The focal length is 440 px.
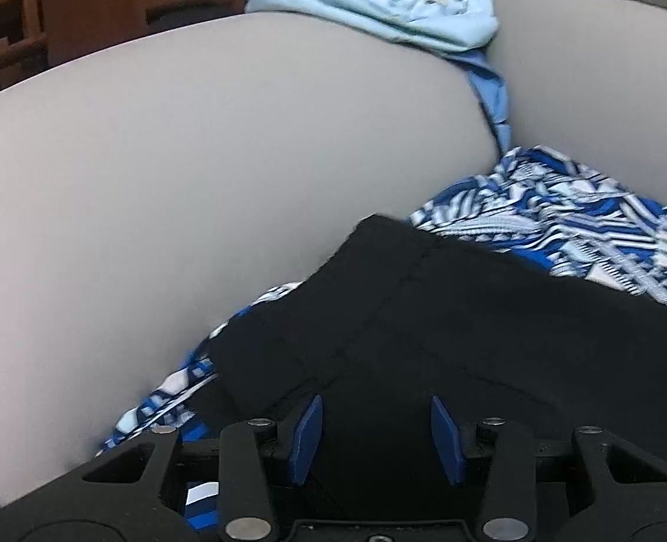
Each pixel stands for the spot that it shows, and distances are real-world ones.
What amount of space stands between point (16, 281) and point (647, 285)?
0.384 m

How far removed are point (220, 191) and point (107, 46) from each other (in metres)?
0.366

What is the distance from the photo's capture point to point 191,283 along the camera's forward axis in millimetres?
232

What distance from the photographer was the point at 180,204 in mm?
238

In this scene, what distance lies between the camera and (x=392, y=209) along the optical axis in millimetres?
334

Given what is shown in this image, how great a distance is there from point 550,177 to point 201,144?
0.360m

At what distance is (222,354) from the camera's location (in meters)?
0.194

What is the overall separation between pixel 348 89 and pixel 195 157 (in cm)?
15.3

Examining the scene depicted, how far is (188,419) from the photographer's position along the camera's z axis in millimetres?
199

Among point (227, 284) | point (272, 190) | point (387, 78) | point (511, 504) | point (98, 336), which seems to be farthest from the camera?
point (387, 78)

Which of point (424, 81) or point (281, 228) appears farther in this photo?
point (424, 81)

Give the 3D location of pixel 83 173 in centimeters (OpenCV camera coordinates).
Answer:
(-14.2, -5.6, 21.4)

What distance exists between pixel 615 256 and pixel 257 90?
0.959 ft

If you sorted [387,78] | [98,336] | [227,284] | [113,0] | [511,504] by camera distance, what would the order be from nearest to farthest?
[511,504] → [98,336] → [227,284] → [387,78] → [113,0]

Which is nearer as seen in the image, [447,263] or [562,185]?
[447,263]

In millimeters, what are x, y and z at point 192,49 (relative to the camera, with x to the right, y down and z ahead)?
(-113, -171, 297)

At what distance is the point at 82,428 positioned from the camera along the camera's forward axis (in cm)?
18.5

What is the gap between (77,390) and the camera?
7.31 inches

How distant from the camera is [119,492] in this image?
2.54 inches

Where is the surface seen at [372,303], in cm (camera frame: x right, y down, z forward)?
(1.9, 1.5, 20.9)

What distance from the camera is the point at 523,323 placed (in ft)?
0.639

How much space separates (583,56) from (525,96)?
88 millimetres

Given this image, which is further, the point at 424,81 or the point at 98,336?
the point at 424,81
